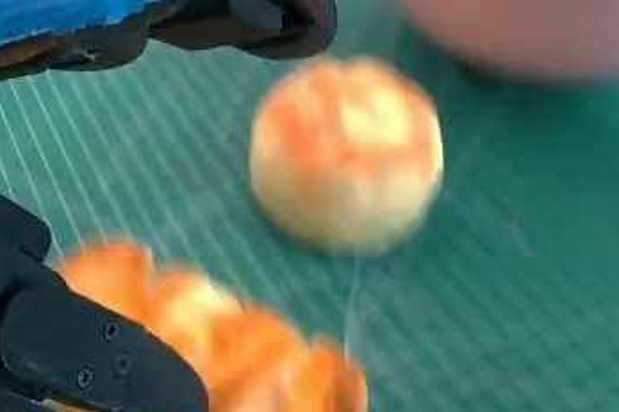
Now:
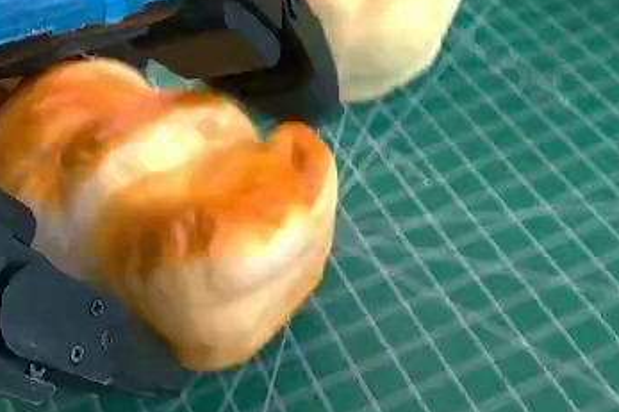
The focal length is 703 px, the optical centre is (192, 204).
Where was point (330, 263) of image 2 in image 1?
hidden
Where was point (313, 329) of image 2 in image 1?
out of view
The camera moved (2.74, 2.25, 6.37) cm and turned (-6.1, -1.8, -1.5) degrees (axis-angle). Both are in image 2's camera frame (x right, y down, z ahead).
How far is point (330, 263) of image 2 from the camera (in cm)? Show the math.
In image 1: hidden, so can't triangulate
Estimated depth: about 17.2 cm
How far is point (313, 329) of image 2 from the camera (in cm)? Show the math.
In image 1: out of view, so can't triangulate
Estimated depth: about 16.2 cm
